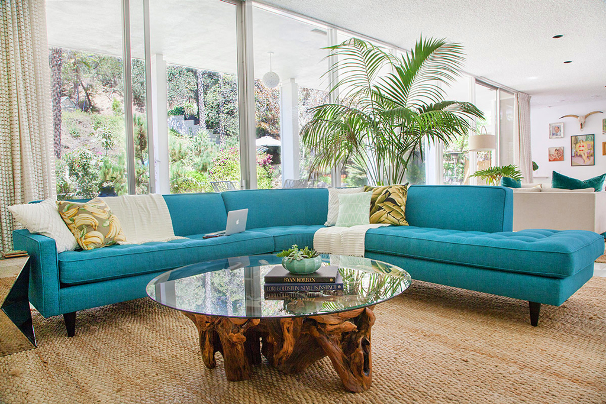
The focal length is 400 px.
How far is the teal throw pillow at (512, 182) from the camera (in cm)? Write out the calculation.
Endpoints: (501, 181), (521, 184)
True size ≈ 24.4 cm
Size in the image = √((521 - 501)² + (184 - 181)²) = 20 px
Depth = focal length · true size / size in the image = 400 · 24.4 / 20 = 488.0 cm
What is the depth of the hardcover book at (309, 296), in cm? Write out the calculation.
Endpoints: (263, 296), (344, 295)
True size ≈ 29.7 cm
Size in the image = √((344 - 263)² + (296 - 295)²) = 81 px
Depth = focal length · true size / size in the image = 400 · 29.7 / 81 = 146.7 cm
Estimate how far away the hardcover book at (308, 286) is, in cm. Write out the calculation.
Endpoints: (264, 292), (342, 281)
True size ≈ 30.5 cm
Size in the image = √((342 - 264)² + (292 - 281)²) = 79 px
Depth = focal length · true size / size in the image = 400 · 30.5 / 79 = 154.4 cm
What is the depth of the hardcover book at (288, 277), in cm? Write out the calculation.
Endpoints: (266, 274), (337, 274)
True size ≈ 28.3 cm
Size in the image = 337 - 266 = 71 px
Depth = focal length · true size / size in the image = 400 · 28.3 / 71 = 159.4 cm
